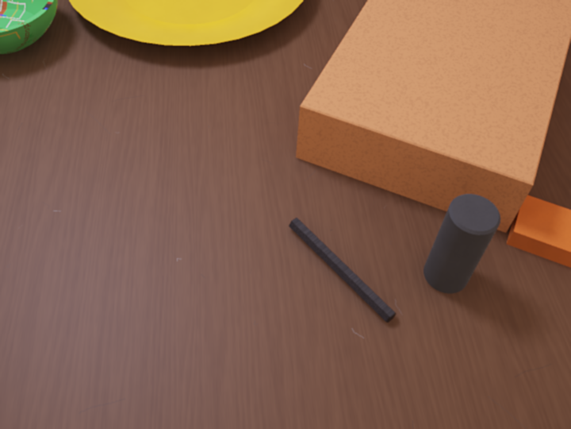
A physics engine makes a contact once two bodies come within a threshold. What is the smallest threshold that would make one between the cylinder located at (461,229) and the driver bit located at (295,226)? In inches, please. about 1.1 inches
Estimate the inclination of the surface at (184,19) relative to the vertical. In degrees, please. about 90°
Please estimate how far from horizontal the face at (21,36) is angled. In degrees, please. about 73°
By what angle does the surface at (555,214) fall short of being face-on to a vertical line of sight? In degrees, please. about 0°
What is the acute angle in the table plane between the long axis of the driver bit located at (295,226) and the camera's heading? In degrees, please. about 43°
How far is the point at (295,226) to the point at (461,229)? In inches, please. about 3.7 inches
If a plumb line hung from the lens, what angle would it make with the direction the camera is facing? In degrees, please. about 37°
